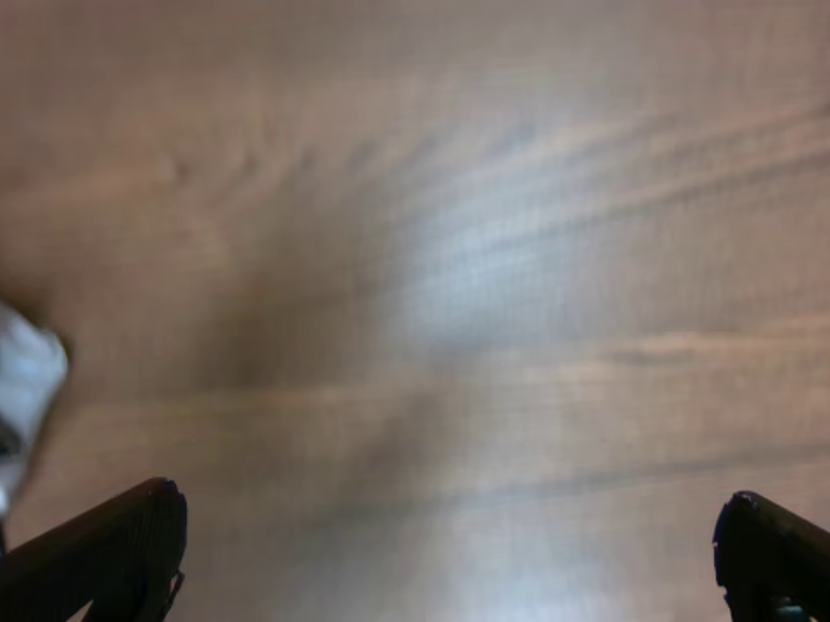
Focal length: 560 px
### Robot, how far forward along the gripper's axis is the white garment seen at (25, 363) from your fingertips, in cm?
The white garment seen at (25, 363) is 14.5 cm ahead.

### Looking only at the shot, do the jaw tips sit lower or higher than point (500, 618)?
The jaw tips are higher in the shot.

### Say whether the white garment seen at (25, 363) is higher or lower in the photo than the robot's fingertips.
In the photo, the white garment seen at (25, 363) appears higher than the robot's fingertips.

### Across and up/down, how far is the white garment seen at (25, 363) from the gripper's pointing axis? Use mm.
Aligning the claw with the white garment seen at (25, 363) in the gripper's own frame takes 195 mm to the left and 60 mm down.

